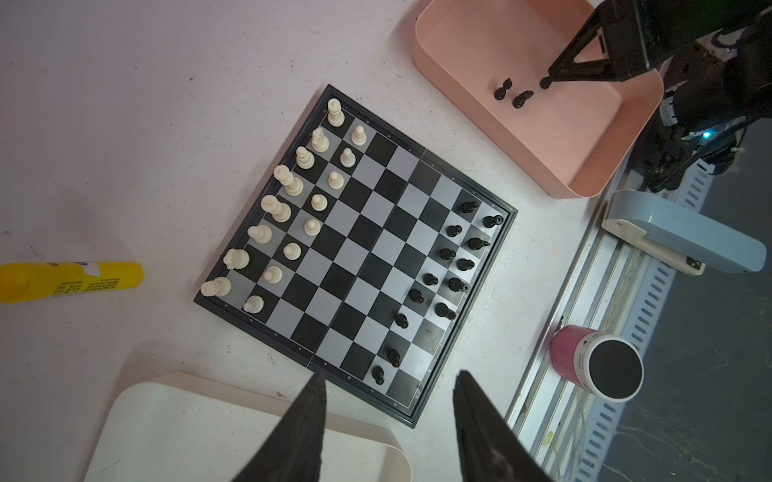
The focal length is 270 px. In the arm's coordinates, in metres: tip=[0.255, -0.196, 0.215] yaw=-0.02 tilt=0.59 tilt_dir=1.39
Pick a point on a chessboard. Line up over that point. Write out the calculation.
Chessboard: pixel (352, 283)
Spot straight below the gripper: (365, 312)
Error right in the picture ≈ -0.014 m
Error up in the picture ≈ 0.028 m
Picture right, in the arm's axes = (cos(yaw), sin(yaw)) = (cos(-0.02), sin(-0.02)) = (1.000, -0.020)
Picture up, in the arm's axes = (-sin(yaw), cos(yaw)) = (0.020, 1.000)
Move = error right × picture right + error up × picture up = -0.014 × (1.000, -0.020) + 0.028 × (0.020, 1.000) = (-0.013, 0.028) m
New position = tip + move = (0.255, -0.196) + (-0.013, 0.028) = (0.242, -0.168) m
Distance to move = √((-0.013)² + 0.028²) = 0.031 m
Lined up to begin with (within 0.02 m)? 0.031 ≥ 0.02, so no
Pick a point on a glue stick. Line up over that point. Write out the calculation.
Glue stick: pixel (70, 283)
Spot straight below the gripper: (365, 312)
Error right in the picture ≈ -0.224 m
Error up in the picture ≈ 0.031 m
Picture right, in the arm's axes = (cos(yaw), sin(yaw)) = (cos(-0.02), sin(-0.02)) = (1.000, -0.020)
Picture up, in the arm's axes = (-sin(yaw), cos(yaw)) = (0.020, 1.000)
Move = error right × picture right + error up × picture up = -0.224 × (1.000, -0.020) + 0.031 × (0.020, 1.000) = (-0.223, 0.035) m
New position = tip + move = (0.255, -0.196) + (-0.223, 0.035) = (0.032, -0.161) m
Distance to move = √((-0.223)² + 0.035²) = 0.226 m
Lined up to begin with (within 0.02 m)? 0.226 ≥ 0.02, so no
